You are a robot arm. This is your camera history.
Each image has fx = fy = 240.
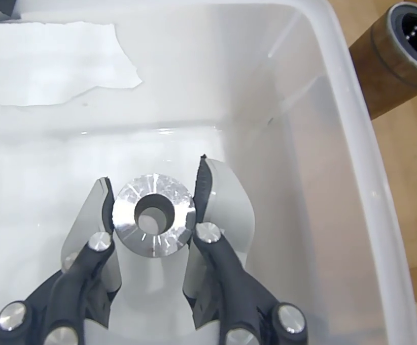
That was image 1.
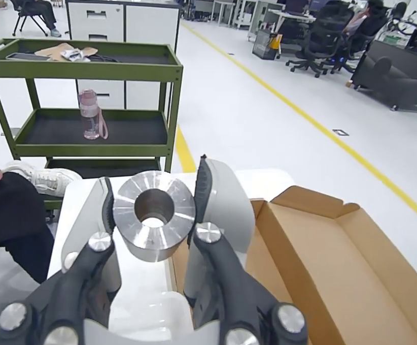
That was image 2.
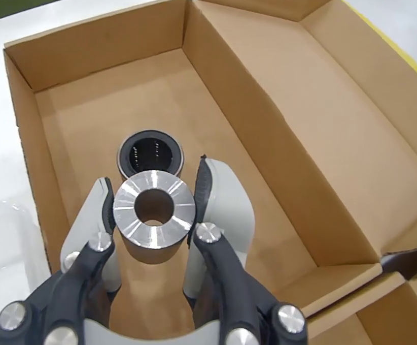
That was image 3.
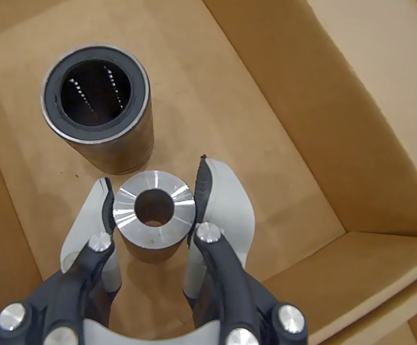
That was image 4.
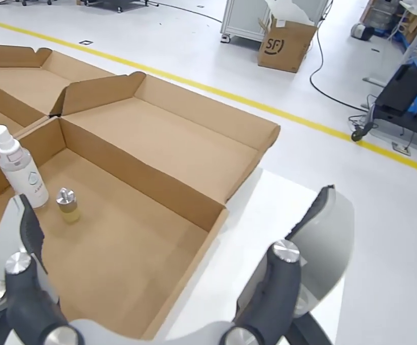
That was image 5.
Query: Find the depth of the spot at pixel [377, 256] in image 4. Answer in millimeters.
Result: Somewhere near 137 mm.
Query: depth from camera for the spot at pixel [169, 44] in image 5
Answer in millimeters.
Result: 2379 mm.
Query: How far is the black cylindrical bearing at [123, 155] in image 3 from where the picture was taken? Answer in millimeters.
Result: 175 mm from the camera.
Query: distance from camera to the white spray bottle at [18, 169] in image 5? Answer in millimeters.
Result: 267 mm or so.
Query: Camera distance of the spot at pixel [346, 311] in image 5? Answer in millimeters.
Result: 947 mm or so.
